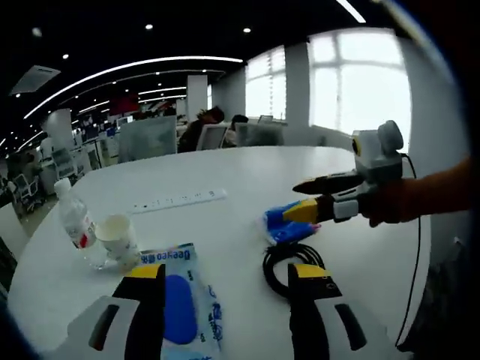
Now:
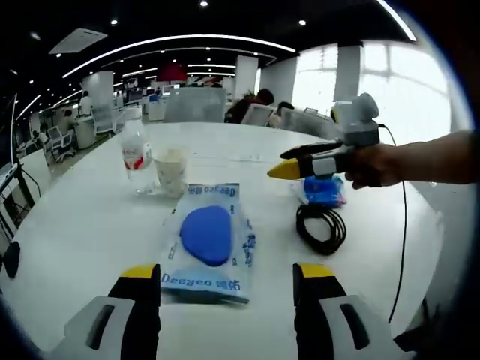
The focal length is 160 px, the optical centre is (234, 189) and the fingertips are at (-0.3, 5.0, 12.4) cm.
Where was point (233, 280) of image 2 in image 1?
[205, 356]
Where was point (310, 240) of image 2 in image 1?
[283, 290]
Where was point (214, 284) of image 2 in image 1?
out of view
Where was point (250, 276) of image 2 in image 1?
[223, 346]
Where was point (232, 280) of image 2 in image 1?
[204, 357]
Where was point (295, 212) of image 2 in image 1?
[261, 258]
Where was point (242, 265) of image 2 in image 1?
[211, 341]
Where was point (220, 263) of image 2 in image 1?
[189, 341]
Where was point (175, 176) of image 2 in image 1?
[123, 251]
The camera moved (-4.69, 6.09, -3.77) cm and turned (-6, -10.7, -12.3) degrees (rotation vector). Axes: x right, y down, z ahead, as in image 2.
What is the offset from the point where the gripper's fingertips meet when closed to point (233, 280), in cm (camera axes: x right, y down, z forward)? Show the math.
Match in image 1: (205, 356)
Lens distortion: too large to triangulate
Estimated depth ~ 16.6 cm
Right of the camera ~ -0.1 cm
Down from the camera ~ 10.6 cm
From the fingertips = (right, down, depth) - fingertips = (-0.1, 10.6, 16.6) - (-0.3, 5.0, 12.4) = (0.2, 5.6, 4.2) cm
Would closing now pinch that exact spot? no
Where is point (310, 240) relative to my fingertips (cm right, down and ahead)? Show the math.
Match in image 1: (283, 290)
Lens distortion: too large to triangulate
Estimated depth ~ 22.5 cm
Right of the camera ~ 12.2 cm
Down from the camera ~ 8.1 cm
From the fingertips = (right, down, depth) - fingertips = (12.2, 8.1, 22.5) - (-0.3, 5.0, 12.4) = (12.5, 3.1, 10.1) cm
Would closing now pinch that exact spot? no
